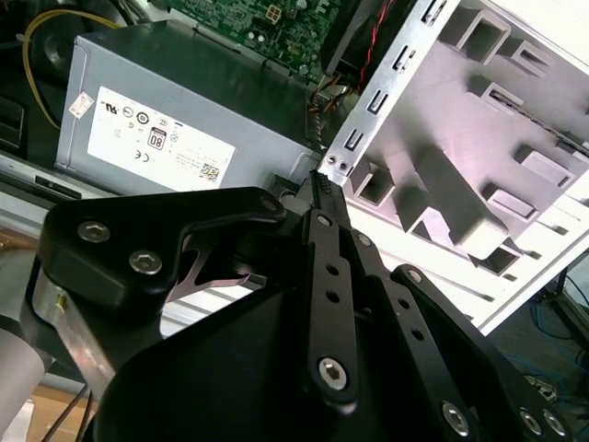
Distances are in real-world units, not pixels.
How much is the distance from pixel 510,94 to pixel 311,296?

approximately 31.3 cm

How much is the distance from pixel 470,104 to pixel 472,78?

approximately 2.3 cm

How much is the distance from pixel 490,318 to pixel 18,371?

approximately 56.6 cm

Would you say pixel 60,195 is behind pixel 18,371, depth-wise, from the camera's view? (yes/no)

no

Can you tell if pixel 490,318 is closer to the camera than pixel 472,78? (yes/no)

no

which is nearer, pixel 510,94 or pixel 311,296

pixel 311,296

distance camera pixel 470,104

approximately 33.6 cm

